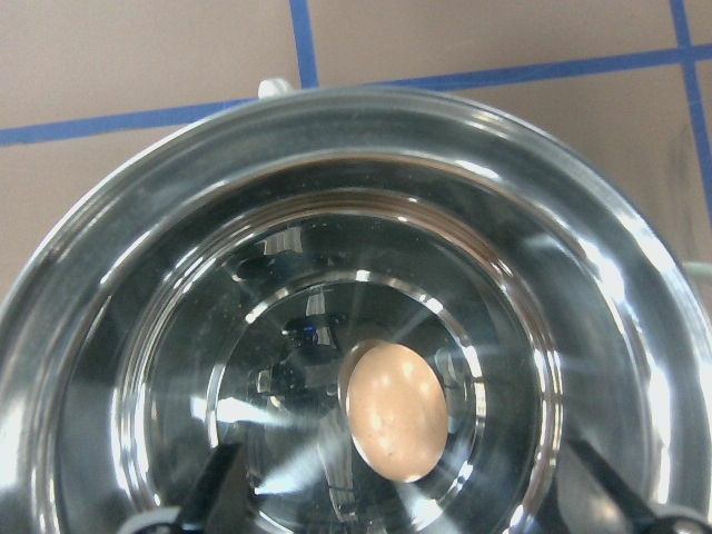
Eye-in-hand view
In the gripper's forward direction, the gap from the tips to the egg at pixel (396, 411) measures 0.068m.
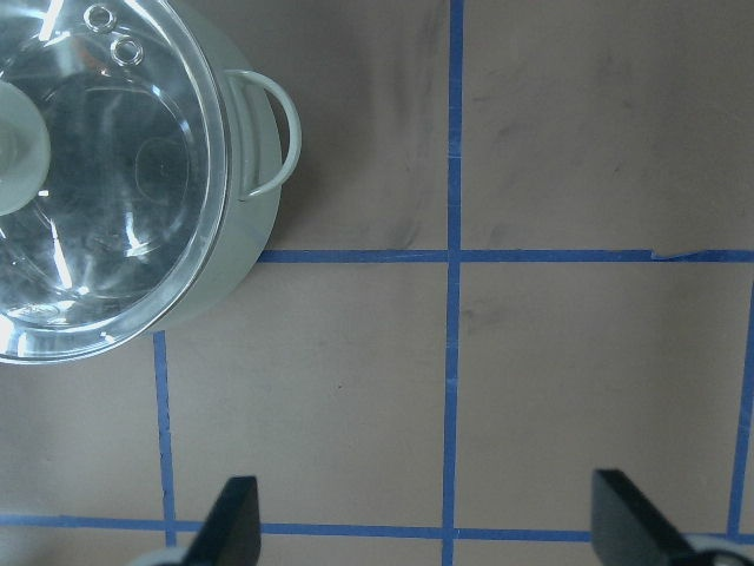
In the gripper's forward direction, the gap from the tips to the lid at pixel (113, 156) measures 0.231m.
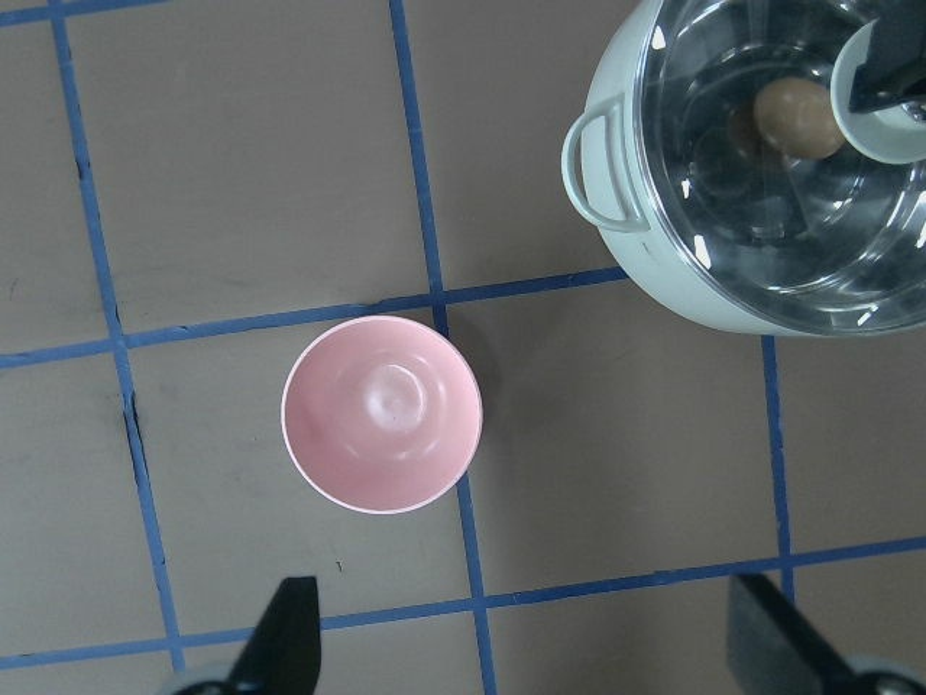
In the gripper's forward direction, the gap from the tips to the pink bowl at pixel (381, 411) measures 0.335m.
